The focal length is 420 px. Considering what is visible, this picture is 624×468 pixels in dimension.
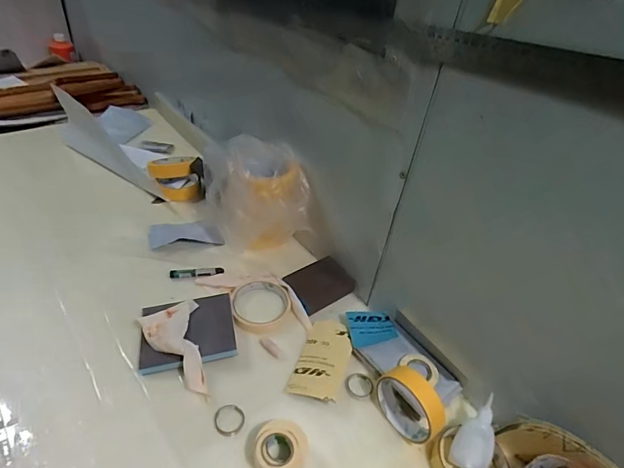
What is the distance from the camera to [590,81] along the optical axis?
320 millimetres

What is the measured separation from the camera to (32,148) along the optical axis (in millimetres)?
891

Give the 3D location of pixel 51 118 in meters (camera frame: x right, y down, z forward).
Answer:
(-0.656, -0.291, 1.048)

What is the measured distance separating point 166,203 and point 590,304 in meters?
0.70

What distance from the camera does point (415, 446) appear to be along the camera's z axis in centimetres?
48.5

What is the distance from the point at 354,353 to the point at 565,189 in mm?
331

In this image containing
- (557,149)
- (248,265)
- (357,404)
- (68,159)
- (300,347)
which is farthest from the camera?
(68,159)

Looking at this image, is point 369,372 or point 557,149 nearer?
point 557,149

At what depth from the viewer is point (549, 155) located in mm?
461

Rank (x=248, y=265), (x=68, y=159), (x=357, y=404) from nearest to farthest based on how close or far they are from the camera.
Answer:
(x=357, y=404) < (x=248, y=265) < (x=68, y=159)

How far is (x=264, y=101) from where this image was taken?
1544 mm

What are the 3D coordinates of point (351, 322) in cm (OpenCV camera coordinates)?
(5.7, 12.8, 59.8)

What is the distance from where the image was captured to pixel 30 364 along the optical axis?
1.705ft

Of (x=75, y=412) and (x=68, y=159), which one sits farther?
(x=68, y=159)

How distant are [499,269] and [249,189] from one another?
36.9 centimetres

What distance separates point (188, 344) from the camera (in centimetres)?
52.3

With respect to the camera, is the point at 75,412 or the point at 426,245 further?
the point at 426,245

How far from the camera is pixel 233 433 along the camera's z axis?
1.556 feet

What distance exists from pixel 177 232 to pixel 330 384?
0.37 metres

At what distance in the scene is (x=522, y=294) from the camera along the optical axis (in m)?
0.56

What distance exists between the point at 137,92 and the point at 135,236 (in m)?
0.63

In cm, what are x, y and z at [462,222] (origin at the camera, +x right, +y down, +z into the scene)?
(20.2, -1.6, 55.7)

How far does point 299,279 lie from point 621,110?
17.75 inches
